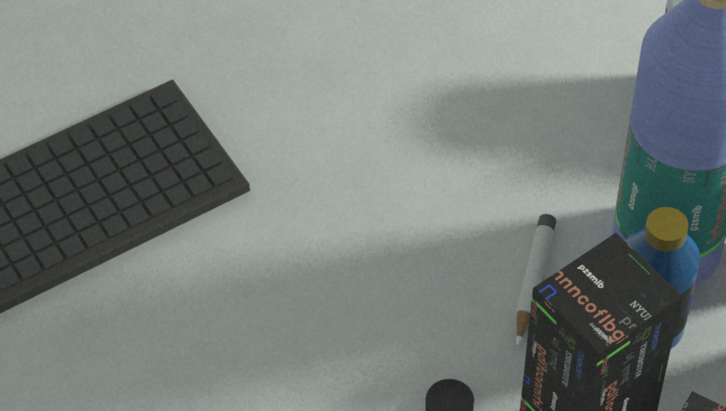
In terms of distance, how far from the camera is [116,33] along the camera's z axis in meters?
1.692

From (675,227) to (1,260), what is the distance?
0.524 meters

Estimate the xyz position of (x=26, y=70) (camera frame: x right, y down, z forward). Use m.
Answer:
(-0.288, -0.115, 1.668)

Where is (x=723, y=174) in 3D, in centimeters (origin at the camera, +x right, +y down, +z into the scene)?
(26.1, -2.3, 141.5)

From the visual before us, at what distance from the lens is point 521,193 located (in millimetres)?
1585

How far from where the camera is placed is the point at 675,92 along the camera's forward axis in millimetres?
1344

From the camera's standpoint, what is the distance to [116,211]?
5.111ft

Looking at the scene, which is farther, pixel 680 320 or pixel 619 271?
pixel 680 320

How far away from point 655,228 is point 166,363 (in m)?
0.386

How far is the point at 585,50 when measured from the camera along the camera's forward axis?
1.675 metres

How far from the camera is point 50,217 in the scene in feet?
5.102

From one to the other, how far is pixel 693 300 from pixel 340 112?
1.100 ft

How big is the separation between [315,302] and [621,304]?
0.331m

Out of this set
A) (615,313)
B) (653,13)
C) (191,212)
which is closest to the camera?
(615,313)

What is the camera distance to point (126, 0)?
1.715 m

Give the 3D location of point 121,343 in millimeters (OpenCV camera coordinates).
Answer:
(-186, 106, 1504)

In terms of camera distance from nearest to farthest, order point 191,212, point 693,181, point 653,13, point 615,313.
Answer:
point 615,313, point 693,181, point 191,212, point 653,13

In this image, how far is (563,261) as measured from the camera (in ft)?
5.070

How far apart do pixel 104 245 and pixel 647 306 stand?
478 mm

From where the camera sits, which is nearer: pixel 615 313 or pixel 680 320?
pixel 615 313

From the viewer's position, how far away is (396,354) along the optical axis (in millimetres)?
1496

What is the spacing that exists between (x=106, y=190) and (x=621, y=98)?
0.436 meters
